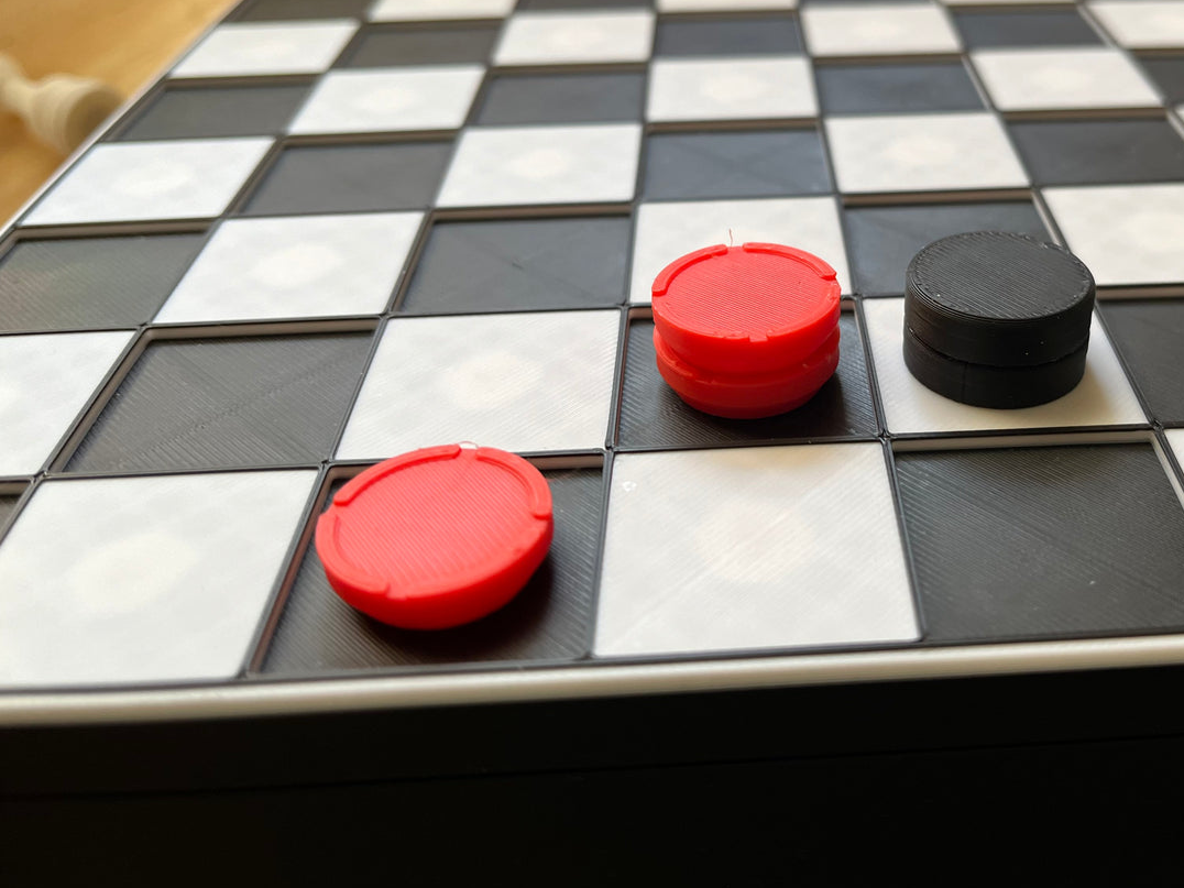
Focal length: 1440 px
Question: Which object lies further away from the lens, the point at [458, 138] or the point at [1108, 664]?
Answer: The point at [458, 138].

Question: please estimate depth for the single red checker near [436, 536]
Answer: 0.108 m.

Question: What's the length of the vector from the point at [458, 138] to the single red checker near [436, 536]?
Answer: 0.080 m.

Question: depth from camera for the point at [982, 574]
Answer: 0.113 m.

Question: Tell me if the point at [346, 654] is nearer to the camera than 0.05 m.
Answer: No.

